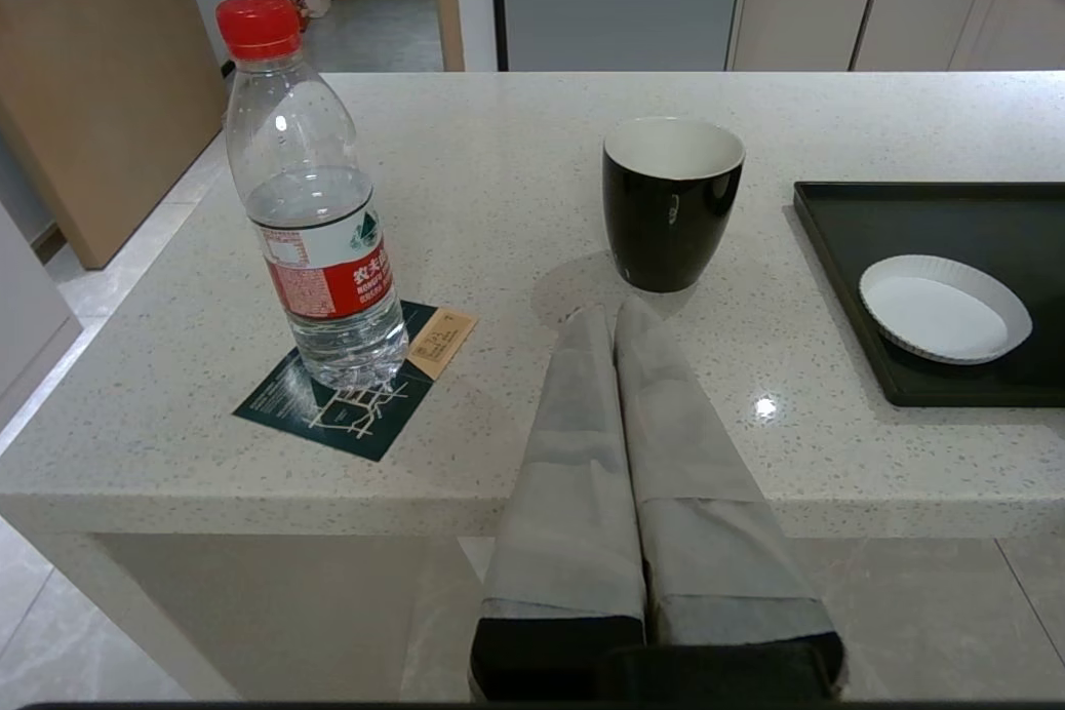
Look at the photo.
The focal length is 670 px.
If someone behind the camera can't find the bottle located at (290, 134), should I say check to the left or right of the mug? Left
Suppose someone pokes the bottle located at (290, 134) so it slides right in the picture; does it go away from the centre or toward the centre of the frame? Toward the centre
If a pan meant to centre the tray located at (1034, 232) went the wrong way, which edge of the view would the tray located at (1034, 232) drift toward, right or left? Right
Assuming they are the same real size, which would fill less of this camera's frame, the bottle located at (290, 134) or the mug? The mug
